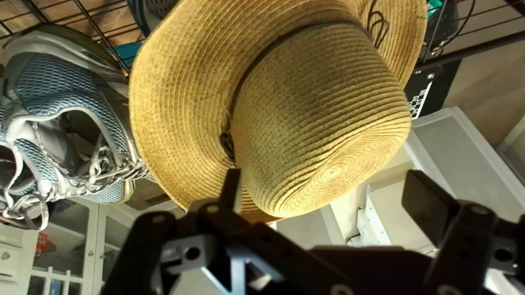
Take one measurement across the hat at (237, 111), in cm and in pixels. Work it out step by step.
True size ≈ 21.1 cm
Edges: (130, 111), (408, 111)
Apparent size = 408 - 130 = 278 px
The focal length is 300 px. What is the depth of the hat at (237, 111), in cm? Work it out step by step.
Distance from the camera = focal length · true size / apparent size = 300 · 21.1 / 278 = 22.8 cm
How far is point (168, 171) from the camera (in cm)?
28.3
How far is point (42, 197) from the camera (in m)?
0.309
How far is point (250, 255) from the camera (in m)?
0.086
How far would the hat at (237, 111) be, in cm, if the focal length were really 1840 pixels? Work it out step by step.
Distance from the camera = focal length · true size / apparent size = 1840 · 21.1 / 278 = 139.7 cm
